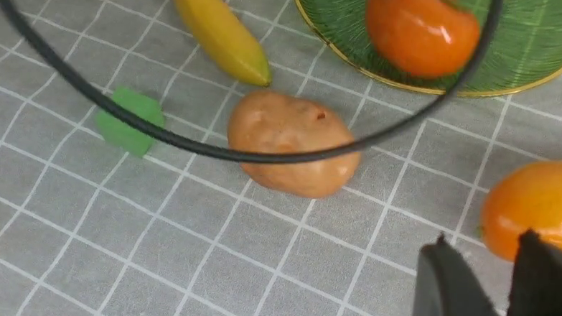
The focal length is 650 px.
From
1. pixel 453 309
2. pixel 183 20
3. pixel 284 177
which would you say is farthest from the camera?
pixel 183 20

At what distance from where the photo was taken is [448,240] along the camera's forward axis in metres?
0.454

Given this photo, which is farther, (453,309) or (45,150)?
(45,150)

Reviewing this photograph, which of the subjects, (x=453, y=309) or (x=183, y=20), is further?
(x=183, y=20)

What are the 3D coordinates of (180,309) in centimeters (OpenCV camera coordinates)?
(-6.8, 10.2, 43.8)

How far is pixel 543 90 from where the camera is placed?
50.4 cm

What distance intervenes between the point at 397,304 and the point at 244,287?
10.1 cm

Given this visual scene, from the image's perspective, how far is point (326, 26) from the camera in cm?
52.8

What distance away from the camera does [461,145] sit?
486 mm

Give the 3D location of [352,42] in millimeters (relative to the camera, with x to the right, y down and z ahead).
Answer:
(57, -94, 528)

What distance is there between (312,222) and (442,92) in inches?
5.37

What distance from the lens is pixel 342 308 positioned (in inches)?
17.08

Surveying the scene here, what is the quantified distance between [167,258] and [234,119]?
0.108m

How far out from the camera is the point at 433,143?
48.8cm

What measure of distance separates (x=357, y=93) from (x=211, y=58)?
123 mm

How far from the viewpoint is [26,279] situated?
17.73 inches

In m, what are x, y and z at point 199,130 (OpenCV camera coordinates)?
(-0.063, -0.021, 0.501)

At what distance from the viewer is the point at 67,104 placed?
1.693 feet

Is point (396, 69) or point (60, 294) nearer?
point (60, 294)

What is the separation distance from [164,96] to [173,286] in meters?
0.156

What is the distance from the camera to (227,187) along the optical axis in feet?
1.568

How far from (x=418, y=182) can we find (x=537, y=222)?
0.295 feet

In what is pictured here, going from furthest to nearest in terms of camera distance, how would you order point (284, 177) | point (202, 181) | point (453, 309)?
point (202, 181)
point (284, 177)
point (453, 309)
